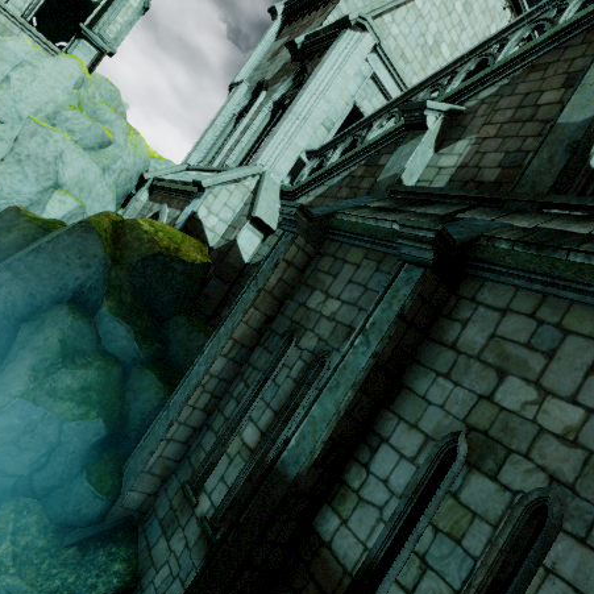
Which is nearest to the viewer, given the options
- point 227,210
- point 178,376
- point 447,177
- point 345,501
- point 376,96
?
point 345,501

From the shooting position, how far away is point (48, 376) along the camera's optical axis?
6.98m

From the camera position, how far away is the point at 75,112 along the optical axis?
15.9 metres

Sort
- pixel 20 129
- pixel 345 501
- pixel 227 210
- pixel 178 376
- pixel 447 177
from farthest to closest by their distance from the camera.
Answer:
pixel 20 129, pixel 227 210, pixel 178 376, pixel 447 177, pixel 345 501

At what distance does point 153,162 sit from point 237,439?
47.7ft

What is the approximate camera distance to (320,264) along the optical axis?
7.54 metres

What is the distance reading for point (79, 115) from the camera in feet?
52.3

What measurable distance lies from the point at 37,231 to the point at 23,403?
13.1 feet

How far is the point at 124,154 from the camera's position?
16602 mm

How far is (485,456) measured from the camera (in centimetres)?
395

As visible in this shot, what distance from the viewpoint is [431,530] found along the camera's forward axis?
12.9ft

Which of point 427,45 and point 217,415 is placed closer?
point 217,415

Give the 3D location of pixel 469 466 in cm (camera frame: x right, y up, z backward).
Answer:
(172, -169, -400)

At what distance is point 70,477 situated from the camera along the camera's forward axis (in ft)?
23.0

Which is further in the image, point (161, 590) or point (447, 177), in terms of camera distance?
point (447, 177)

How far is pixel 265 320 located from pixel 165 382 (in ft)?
7.83

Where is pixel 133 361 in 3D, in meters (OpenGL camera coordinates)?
(-3.10, -1.26, -8.25)

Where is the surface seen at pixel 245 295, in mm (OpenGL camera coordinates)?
(-895, 5, -7660)

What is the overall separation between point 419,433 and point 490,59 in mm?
8144

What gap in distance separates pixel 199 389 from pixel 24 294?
146 inches

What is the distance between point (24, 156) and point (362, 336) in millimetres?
14907

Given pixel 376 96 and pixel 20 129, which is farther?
pixel 20 129

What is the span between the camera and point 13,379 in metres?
6.89
